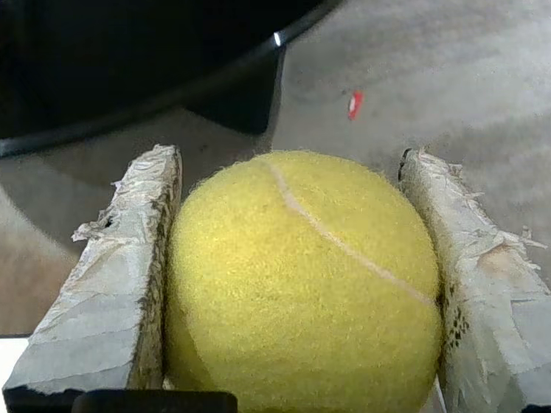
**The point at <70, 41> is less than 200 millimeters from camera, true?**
nope

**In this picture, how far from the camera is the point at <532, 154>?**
834 millimeters

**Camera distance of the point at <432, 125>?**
867 millimeters

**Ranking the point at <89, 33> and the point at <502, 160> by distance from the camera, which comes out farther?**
the point at <502, 160>

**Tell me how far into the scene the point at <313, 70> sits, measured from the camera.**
935 millimeters

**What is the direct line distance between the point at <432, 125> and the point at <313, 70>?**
252 millimeters

